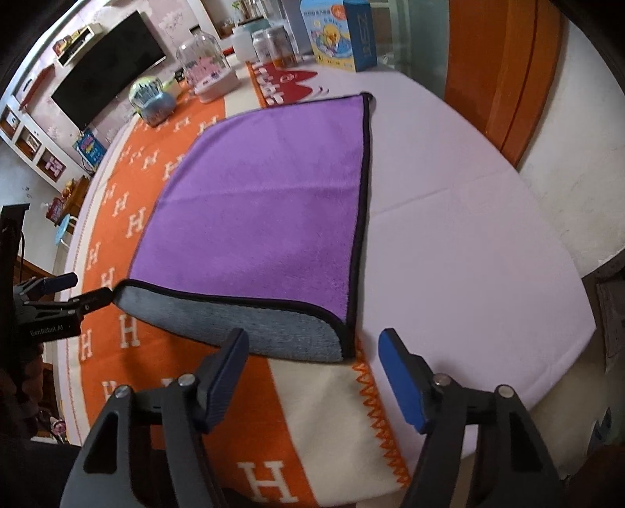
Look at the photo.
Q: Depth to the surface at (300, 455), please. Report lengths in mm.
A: ~148 mm.
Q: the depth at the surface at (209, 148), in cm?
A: ~31.0 cm.
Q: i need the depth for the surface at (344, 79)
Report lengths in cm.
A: ~33.0 cm.
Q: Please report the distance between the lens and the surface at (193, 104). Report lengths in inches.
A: ~17.5 in.
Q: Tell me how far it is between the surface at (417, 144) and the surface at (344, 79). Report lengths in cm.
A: ~22.6 cm.
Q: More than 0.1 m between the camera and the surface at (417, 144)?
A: Yep.
